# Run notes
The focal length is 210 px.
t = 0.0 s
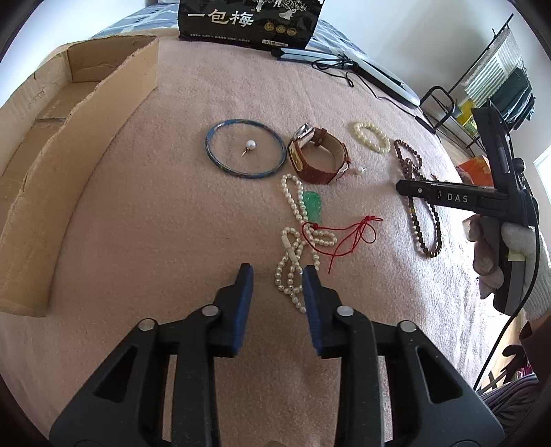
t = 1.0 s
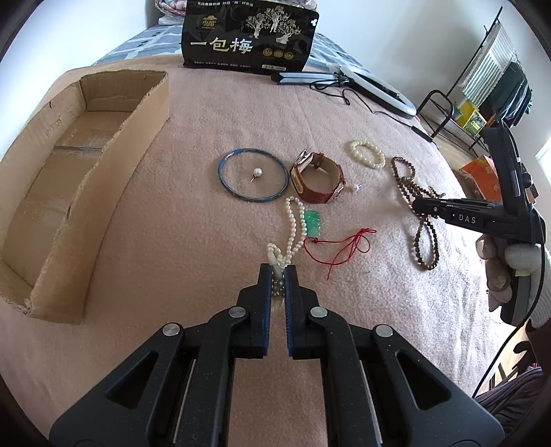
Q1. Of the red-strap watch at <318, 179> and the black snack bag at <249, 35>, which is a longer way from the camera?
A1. The black snack bag.

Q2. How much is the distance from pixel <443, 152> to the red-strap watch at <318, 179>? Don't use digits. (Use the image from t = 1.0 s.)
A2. One thousand seven hundred fifty millimetres.

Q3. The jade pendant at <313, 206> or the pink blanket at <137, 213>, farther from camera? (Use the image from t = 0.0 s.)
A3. The jade pendant.

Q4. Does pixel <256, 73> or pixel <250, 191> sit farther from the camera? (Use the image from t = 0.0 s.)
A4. Pixel <256, 73>.

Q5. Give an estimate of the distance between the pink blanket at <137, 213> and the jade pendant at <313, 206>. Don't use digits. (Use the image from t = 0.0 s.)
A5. One hundred thirty millimetres.

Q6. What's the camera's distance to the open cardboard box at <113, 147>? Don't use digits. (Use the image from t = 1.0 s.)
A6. One hundred fifteen millimetres.

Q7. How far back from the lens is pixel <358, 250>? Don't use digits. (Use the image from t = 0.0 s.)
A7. One hundred sixty-one millimetres.

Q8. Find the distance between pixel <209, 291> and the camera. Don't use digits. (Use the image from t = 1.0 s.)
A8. One hundred forty-two millimetres.

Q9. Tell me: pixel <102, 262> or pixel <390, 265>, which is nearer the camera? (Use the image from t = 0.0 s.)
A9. Pixel <102, 262>.

